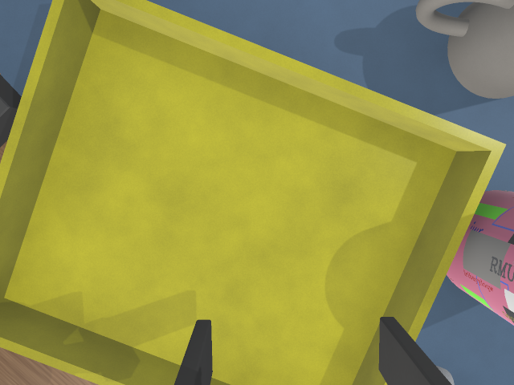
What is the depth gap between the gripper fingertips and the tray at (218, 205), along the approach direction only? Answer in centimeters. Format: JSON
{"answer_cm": 11.8}
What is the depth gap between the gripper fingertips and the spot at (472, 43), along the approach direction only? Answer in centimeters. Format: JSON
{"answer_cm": 8.8}
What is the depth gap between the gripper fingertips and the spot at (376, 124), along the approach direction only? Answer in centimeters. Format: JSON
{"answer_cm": 11.5}
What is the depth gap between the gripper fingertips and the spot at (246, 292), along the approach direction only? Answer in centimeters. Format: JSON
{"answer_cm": 11.7}
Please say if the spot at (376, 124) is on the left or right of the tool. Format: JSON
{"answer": "right"}
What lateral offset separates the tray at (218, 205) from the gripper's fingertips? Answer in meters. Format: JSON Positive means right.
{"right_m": -0.040}
